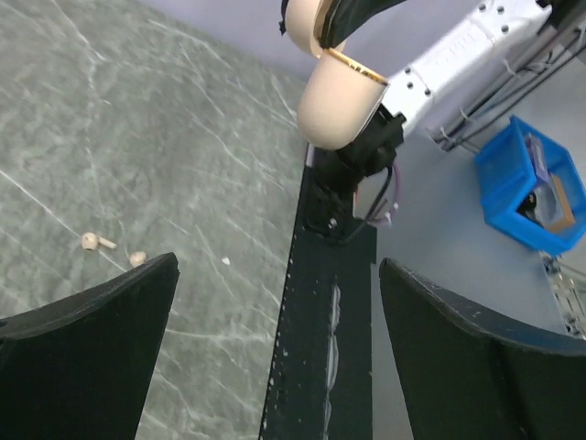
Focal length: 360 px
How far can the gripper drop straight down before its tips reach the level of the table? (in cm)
The drop is 23.2 centimetres.
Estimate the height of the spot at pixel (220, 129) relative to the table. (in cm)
Its height is 0.0 centimetres.
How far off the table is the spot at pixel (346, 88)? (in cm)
Its height is 30.3 centimetres.
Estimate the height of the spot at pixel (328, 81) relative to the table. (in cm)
Its height is 30.2 centimetres.
